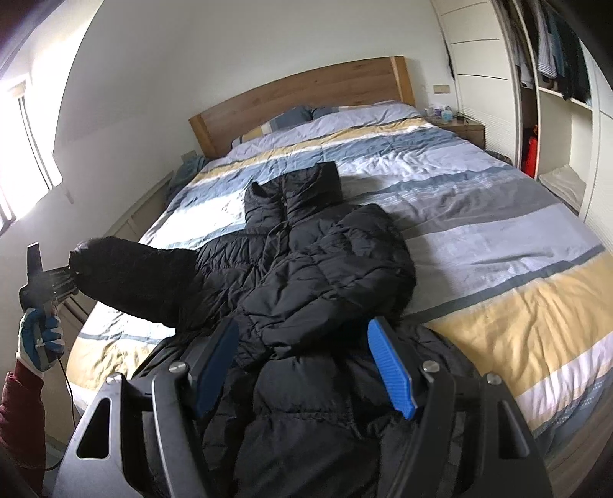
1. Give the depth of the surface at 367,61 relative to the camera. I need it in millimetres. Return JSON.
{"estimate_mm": 1277}
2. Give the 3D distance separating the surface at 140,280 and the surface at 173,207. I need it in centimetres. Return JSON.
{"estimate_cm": 97.3}
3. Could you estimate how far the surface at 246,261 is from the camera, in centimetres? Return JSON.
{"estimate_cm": 52.8}
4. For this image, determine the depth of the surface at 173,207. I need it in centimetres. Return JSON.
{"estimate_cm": 116.9}
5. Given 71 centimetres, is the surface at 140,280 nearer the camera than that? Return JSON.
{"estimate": true}
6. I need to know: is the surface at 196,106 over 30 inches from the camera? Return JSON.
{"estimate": true}
